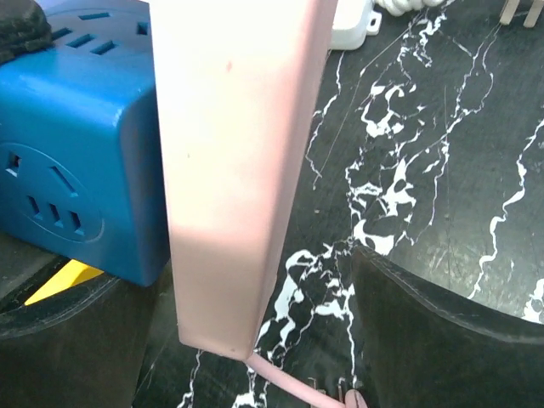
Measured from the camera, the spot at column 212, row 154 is 7.3 cm away.
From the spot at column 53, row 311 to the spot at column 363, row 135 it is 22.8 cm.
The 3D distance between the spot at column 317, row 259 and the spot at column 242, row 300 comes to 15.5 cm.
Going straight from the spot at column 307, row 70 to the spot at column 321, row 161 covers 21.0 cm.
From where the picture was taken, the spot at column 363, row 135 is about 26.4 cm away.
